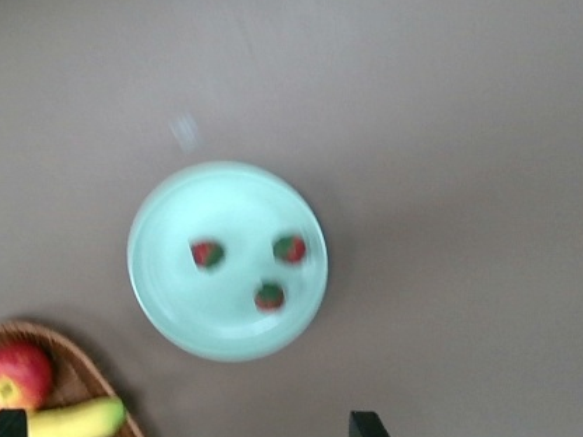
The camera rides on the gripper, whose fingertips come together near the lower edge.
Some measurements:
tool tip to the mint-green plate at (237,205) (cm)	39.5
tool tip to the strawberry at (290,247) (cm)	37.9
